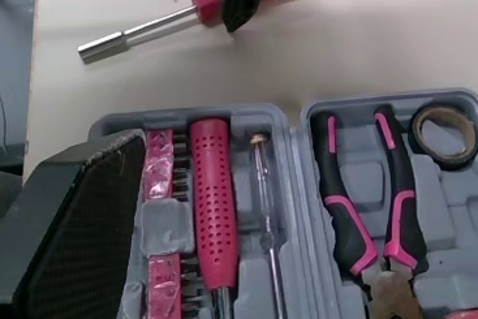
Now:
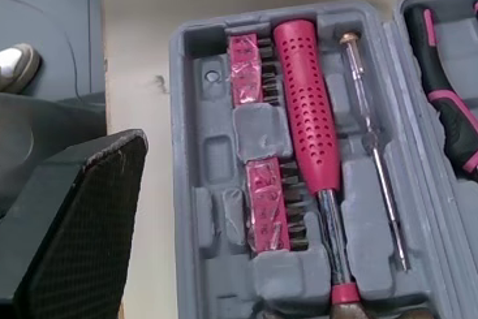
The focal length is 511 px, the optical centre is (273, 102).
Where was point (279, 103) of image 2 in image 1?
[187, 199]
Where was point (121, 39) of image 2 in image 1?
[43, 124]
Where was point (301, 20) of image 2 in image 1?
[215, 119]
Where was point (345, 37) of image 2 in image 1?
[255, 138]
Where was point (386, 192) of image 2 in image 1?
[277, 291]
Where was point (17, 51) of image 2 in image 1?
out of view
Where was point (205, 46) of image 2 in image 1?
hidden
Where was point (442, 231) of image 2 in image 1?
out of view
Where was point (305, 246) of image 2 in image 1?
out of view
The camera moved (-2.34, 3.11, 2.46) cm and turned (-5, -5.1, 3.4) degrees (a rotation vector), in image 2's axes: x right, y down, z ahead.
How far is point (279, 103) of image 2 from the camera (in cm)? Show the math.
In image 1: (187, 199)
Lens distortion: small
Corrected for the turn = (187, 199) rotated by (5, 5.1, -3.4) degrees = (238, 156)
Disparity in y = 156 − 103 = 53 px
Pixels from centre = 156 − 102 = 54 px
Depth = (focal length × move down − pixels from centre × move ahead) / disparity = (511 × 3.11 − 54 × 2.46) / 53 = (1589.21 − 132.84) / 53 = 1456.37 / 53 = 27.5 cm
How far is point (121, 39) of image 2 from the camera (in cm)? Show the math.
In image 1: (43, 124)
Lens distortion: small
Corrected for the turn = (43, 124) rotated by (5, 5.1, -3.4) degrees = (96, 91)
Disparity in y = 91 − 39 = 52 px
Pixels from centre = 91 − 102 = -11 px
Depth = (focal length × move down − pixels from centre × move ahead) / disparity = (511 × 3.11 − (-11) × 2.46) / 52 = (1589.21 − (-27.06)) / 52 = 1616.27 / 52 = 31.1 cm
